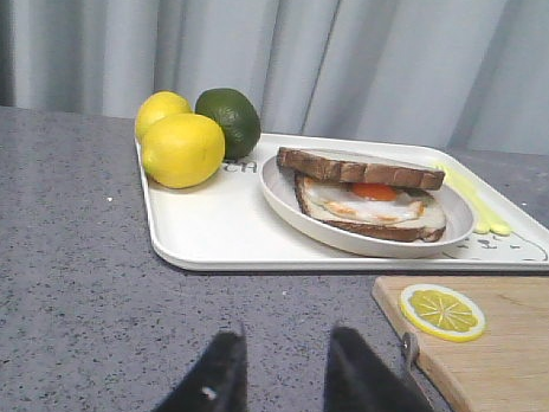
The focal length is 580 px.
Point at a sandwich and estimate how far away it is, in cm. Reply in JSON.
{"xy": [379, 198], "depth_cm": 51.5}
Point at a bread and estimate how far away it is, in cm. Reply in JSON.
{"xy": [321, 163], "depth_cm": 48.1}
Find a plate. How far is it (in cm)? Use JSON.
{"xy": [276, 180], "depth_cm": 56.3}
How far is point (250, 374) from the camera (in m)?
0.337
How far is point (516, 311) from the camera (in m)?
0.421
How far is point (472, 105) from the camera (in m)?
0.801
